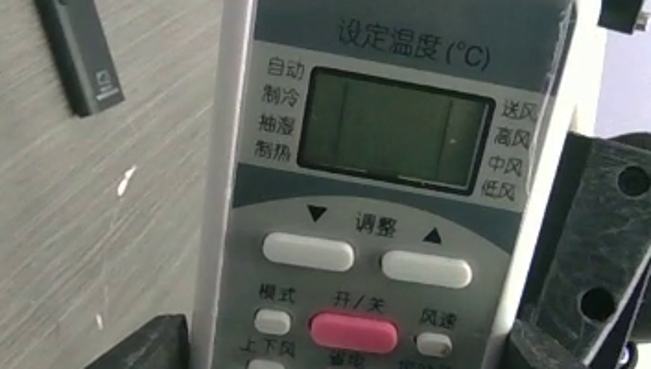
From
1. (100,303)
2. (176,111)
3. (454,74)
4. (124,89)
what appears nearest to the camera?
(454,74)

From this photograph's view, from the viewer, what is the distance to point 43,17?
1.426ft

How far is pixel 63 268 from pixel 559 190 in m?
0.312

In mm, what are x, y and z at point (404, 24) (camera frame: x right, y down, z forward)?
(11, -22, 110)

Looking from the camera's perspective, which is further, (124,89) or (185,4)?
(185,4)

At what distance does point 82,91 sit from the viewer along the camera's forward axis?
44.7 cm

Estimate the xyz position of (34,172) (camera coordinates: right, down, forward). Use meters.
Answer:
(-0.151, -0.006, 0.417)

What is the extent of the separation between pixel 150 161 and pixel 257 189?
41.1cm

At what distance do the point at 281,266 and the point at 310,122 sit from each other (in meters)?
0.024

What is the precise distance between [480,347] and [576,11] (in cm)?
5.3

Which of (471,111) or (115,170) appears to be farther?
(115,170)

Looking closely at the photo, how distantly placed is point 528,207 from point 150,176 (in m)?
0.422

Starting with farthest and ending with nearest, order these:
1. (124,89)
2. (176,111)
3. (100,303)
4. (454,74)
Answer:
1. (176,111)
2. (124,89)
3. (100,303)
4. (454,74)

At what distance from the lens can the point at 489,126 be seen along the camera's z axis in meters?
0.115

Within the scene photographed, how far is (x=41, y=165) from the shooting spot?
42.3cm

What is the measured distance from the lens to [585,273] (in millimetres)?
182

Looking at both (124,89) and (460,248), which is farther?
(124,89)

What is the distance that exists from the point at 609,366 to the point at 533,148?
9.9 centimetres

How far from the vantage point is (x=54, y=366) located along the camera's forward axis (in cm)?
41.2

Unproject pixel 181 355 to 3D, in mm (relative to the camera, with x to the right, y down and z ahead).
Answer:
(-24, 28, 130)

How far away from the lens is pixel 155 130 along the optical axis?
0.529 m

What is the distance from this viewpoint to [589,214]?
187mm

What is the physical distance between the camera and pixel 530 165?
117 millimetres
